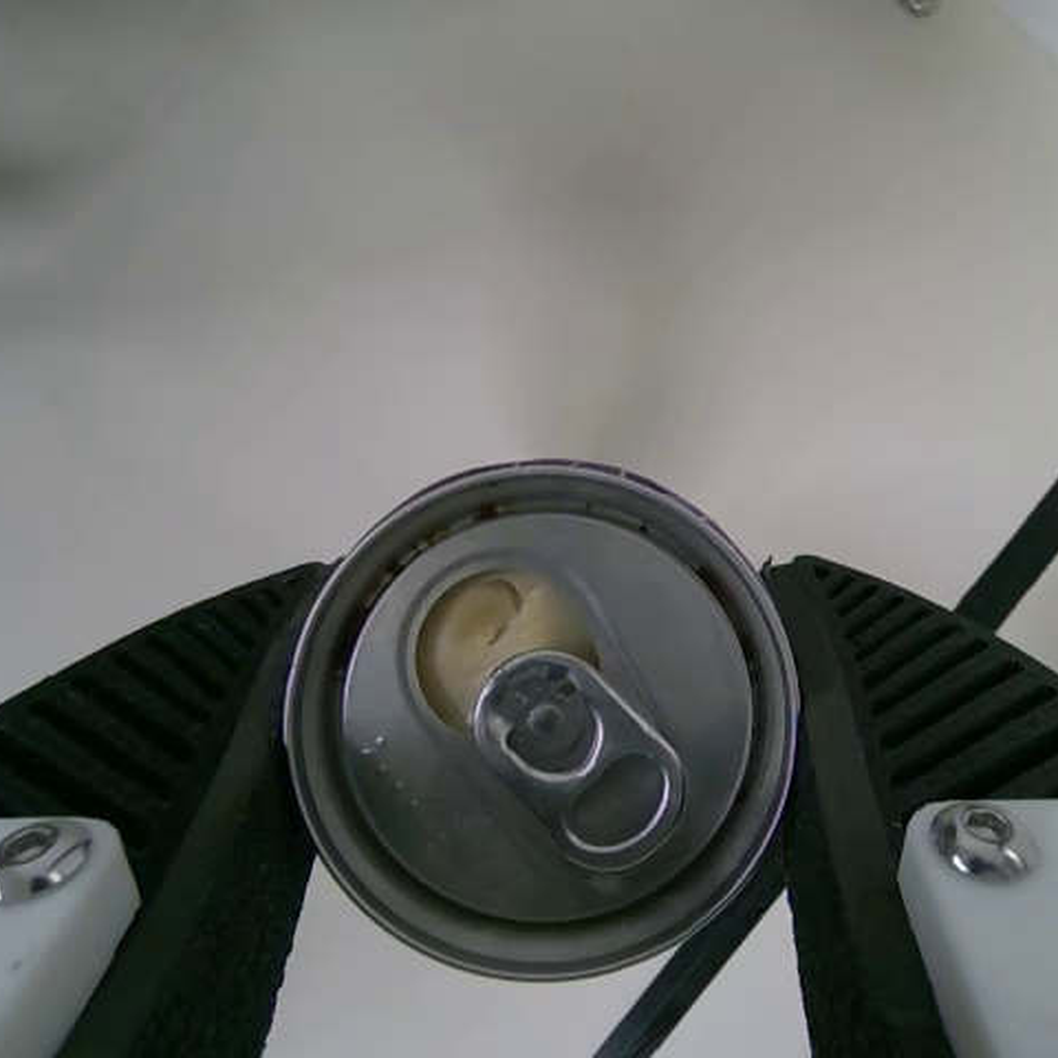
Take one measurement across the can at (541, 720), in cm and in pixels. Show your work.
True size ≈ 5.4 cm
Edge pixels: (541, 461), (541, 979)
Size in the image = 979 − 461 = 518 px
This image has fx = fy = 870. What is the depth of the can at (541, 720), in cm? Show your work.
Distance from the camera = focal length × true size / size in the image = 870 × 5.4 / 518 = 9.1 cm
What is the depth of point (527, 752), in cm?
9.0
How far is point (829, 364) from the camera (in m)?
0.327
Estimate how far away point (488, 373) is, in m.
0.317
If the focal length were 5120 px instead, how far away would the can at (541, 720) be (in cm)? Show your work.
Distance from the camera = focal length × true size / size in the image = 5120 × 5.4 / 518 = 53.4 cm
